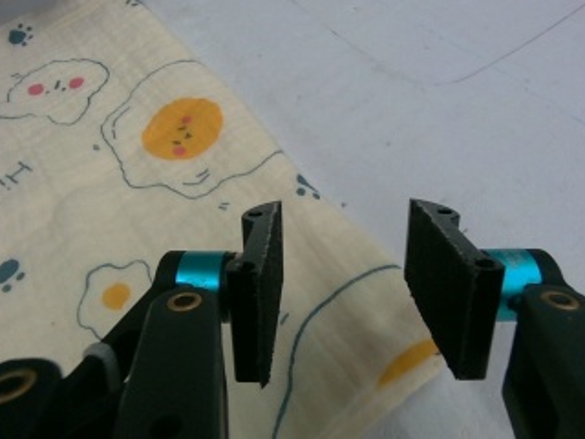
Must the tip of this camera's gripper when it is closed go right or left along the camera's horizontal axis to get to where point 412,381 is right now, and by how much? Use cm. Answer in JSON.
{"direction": "right", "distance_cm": 2.3}

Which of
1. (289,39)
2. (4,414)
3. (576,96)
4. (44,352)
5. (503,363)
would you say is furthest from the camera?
(289,39)

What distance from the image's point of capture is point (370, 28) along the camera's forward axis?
209mm

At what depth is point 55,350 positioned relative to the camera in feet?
0.447

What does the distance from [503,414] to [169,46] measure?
22.7 cm

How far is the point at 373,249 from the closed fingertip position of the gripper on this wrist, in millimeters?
33

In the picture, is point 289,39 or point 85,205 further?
point 289,39

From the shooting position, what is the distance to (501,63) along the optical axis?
18.3cm

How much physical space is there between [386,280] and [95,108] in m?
0.166

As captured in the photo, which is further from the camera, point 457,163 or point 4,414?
point 457,163

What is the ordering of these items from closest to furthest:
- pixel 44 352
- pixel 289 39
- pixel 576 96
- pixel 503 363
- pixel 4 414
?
pixel 4 414 < pixel 503 363 < pixel 44 352 < pixel 576 96 < pixel 289 39

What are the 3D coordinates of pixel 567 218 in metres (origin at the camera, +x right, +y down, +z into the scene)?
(0.098, 0.000, 0.137)

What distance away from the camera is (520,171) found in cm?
15.0

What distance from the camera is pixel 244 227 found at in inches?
3.67

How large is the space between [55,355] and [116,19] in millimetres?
203

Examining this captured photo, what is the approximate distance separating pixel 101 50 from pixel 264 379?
22.5 cm

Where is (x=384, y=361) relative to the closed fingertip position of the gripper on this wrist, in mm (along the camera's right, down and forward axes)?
(16, 37, 8)

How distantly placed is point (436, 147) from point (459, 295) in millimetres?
102

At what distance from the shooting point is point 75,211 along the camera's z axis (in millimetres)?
168

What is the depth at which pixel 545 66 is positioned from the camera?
17.8cm

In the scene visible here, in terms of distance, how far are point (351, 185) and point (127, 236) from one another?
9.1cm

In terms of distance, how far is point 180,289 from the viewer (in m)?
0.072

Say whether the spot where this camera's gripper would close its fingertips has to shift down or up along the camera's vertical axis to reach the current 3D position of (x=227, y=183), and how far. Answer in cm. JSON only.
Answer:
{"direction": "up", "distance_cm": 2.1}

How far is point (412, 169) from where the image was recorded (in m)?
0.157

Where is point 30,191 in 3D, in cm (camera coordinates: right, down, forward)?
(-11.6, -1.3, 17.8)

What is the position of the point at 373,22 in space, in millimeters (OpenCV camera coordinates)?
(44, -105, 211)

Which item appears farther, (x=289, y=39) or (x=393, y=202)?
(x=289, y=39)
